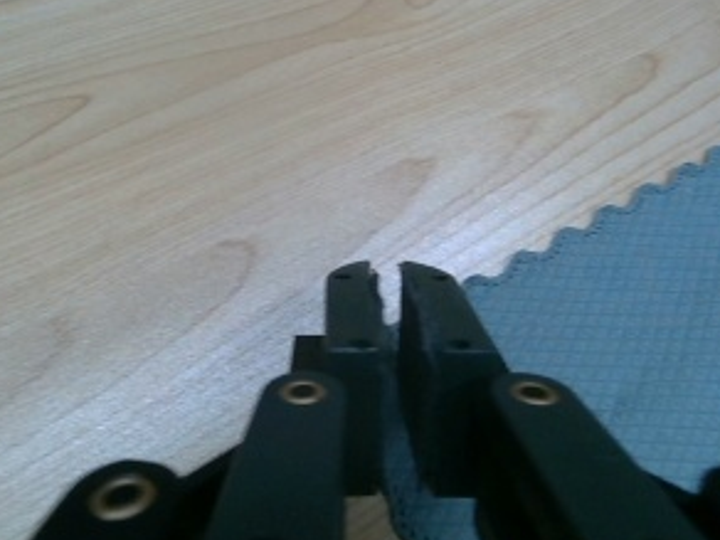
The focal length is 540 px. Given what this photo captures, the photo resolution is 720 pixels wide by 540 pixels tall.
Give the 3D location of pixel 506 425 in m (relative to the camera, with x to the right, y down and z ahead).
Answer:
(0.018, 0.019, 0.065)

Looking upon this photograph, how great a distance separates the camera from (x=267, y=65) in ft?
0.496

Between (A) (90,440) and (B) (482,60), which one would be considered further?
(B) (482,60)

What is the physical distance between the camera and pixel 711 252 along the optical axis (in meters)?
0.132

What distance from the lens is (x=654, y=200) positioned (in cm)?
13.9

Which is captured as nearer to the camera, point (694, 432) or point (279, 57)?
point (694, 432)

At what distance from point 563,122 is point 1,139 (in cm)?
14.8

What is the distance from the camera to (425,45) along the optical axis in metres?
0.160

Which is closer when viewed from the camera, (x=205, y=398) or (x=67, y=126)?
(x=205, y=398)

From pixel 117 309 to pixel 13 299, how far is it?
2.3 cm

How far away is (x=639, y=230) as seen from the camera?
134mm

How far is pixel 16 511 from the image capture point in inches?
3.62

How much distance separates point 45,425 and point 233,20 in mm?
123

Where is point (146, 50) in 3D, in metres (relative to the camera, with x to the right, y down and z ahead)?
(-0.061, -0.063, 0.150)

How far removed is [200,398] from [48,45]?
0.115m

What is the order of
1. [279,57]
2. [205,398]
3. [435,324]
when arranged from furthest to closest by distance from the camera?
[279,57] > [205,398] > [435,324]

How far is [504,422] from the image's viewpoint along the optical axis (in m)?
0.066

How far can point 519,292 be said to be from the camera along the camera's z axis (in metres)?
0.123

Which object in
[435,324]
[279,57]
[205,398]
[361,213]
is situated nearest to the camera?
[435,324]

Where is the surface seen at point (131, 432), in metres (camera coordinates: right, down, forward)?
(-0.044, 0.031, 0.100)

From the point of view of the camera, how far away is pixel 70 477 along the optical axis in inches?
3.76

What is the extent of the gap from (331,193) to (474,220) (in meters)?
0.035
